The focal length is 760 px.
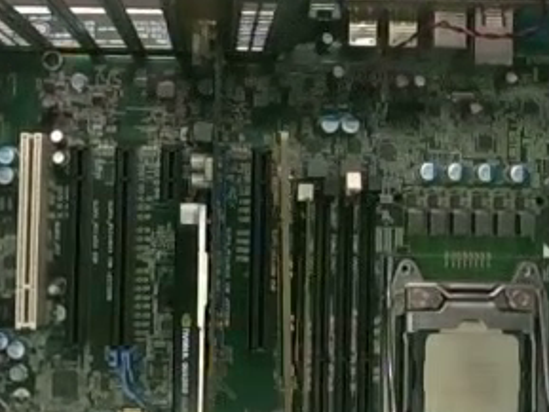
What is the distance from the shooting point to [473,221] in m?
0.35

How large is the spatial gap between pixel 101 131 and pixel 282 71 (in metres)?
0.09

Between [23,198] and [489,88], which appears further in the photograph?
[489,88]

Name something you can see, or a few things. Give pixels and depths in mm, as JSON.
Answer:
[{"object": "ram", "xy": [291, 276], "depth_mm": 342}]

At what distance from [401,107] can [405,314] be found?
0.309 feet

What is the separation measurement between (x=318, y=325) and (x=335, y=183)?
6.6 cm

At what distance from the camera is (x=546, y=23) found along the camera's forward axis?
0.34 metres

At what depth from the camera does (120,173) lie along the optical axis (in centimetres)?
33.0

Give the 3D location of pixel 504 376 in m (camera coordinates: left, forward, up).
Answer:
(-0.102, 0.344, -0.076)

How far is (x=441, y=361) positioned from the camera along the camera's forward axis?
34.2cm

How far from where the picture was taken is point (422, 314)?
13.50 inches

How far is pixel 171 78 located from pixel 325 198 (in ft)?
0.29

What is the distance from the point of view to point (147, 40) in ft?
1.03

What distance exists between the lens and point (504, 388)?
34.4 cm

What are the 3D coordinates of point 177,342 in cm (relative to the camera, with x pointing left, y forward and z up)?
(3.5, 27.2, -4.9)

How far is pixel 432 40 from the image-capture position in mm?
324

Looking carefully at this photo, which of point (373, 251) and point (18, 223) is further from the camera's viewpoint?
point (373, 251)
